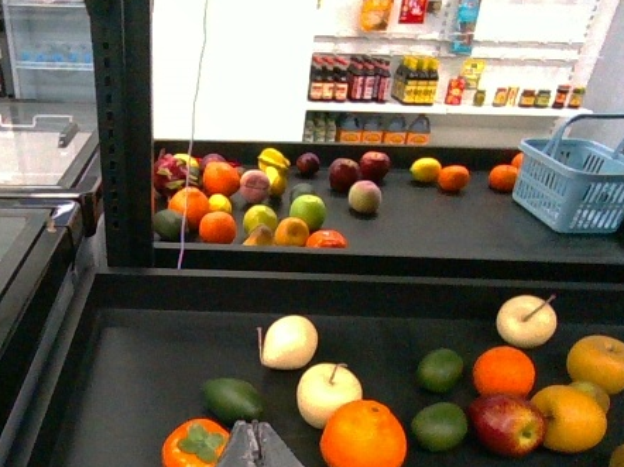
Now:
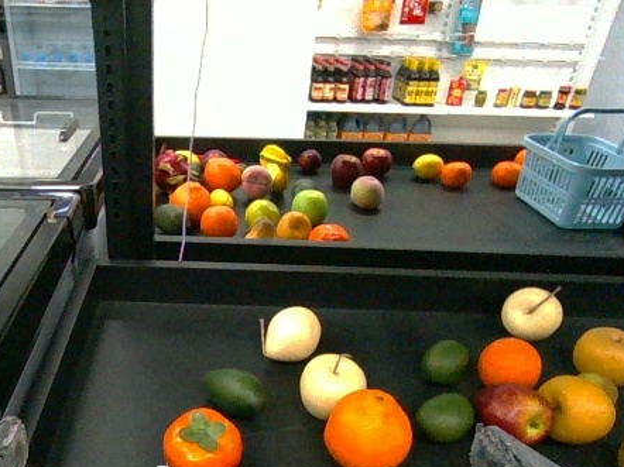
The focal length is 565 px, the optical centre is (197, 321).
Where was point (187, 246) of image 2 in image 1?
[185, 253]
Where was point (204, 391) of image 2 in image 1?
[202, 400]
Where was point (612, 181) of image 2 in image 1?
[607, 186]
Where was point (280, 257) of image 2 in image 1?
[278, 264]
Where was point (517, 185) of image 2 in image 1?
[514, 189]
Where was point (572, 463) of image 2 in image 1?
out of view
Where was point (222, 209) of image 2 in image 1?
[220, 215]
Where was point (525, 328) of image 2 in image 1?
[520, 335]
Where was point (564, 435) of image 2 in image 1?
[556, 444]
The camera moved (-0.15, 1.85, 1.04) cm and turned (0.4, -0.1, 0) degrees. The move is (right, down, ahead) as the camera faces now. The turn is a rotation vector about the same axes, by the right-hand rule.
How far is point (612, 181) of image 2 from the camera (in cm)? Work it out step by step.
Same point in image 1: (607, 186)
Lens distortion: small
Corrected for the turn = (607, 186) rotated by (-0.4, 0.1, 0) degrees = (608, 190)
Shift in y = 190 − 181 = 9 px, too small to triangulate
Depth by eye ≈ 130.4 cm
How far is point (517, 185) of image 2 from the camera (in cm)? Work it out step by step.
Same point in image 1: (514, 189)
Lens distortion: small
Corrected for the turn = (514, 189) rotated by (-0.4, 0.1, 0) degrees = (515, 193)
Shift in y = 193 − 185 = 8 px, too small to triangulate
Depth by eye ≈ 159.9 cm
